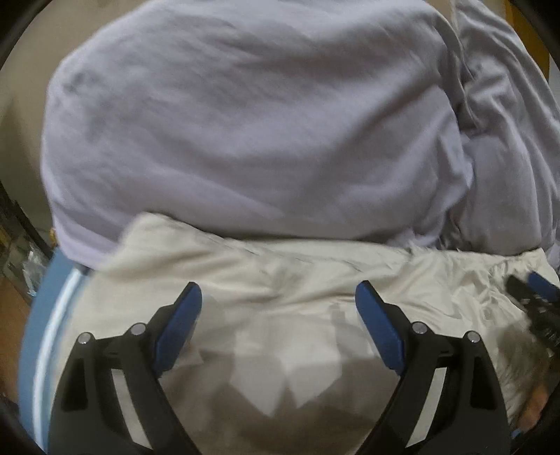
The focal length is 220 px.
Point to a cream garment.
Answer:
(280, 266)

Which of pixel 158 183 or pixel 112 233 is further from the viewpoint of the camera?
pixel 112 233

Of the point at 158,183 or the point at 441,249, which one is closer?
the point at 158,183

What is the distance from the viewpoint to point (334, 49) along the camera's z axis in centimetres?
9.1

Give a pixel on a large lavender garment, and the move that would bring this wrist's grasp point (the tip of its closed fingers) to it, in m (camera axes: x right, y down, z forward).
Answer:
(245, 123), offset (-0.019, -0.096, -0.017)

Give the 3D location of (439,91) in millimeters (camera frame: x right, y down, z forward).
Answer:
(148, -127, 126)

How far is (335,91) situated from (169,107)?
10.2cm

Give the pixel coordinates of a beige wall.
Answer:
(21, 105)

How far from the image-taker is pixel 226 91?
0.105m

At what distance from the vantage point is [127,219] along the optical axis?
0.491ft

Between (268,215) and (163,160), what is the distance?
0.081 m

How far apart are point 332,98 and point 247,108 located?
50 millimetres

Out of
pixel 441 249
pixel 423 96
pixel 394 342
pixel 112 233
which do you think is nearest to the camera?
pixel 394 342

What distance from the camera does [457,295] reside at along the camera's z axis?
155 millimetres

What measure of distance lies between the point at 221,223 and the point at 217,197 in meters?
0.019

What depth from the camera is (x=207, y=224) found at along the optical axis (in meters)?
0.145

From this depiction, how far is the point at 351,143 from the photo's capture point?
12.7cm

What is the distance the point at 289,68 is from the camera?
0.099 meters

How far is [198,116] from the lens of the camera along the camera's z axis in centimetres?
11.2

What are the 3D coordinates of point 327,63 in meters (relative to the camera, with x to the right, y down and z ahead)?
(0.028, -0.097, 0.097)
